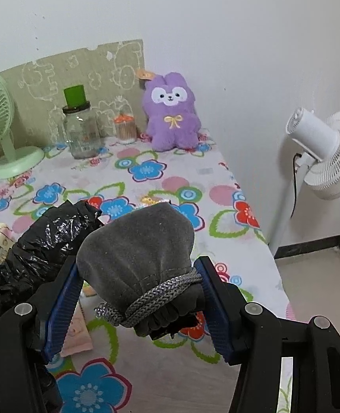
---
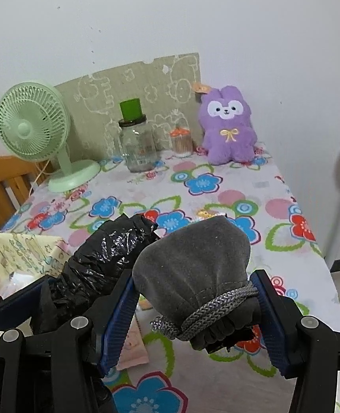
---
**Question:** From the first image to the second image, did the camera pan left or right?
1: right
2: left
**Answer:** 2

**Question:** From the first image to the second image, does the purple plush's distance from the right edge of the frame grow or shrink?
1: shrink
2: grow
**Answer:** 1

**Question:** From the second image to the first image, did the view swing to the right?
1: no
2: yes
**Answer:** 2

